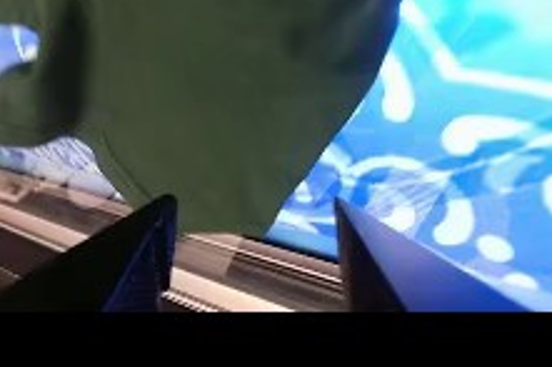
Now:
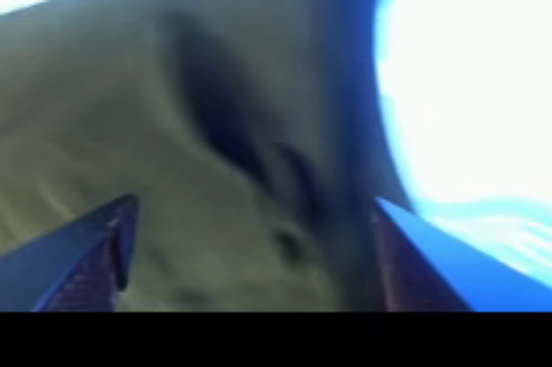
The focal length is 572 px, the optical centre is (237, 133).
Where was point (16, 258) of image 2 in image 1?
on the gripper
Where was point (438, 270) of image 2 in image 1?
on the gripper
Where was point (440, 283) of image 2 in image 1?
on the gripper
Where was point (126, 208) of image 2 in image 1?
on the gripper
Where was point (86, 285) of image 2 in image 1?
on the gripper
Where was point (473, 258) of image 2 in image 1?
on the gripper
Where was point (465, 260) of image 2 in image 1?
on the gripper
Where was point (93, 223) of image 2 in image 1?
on the gripper
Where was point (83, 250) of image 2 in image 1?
on the gripper
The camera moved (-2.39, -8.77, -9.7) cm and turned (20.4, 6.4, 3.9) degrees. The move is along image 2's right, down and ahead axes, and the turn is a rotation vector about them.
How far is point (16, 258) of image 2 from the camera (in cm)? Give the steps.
In image 1: it moves with the camera, so can't triangulate
Estimated depth ≈ 11.7 cm
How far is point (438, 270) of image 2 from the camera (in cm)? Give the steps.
In image 1: it moves with the camera, so can't triangulate
Estimated depth ≈ 12.1 cm
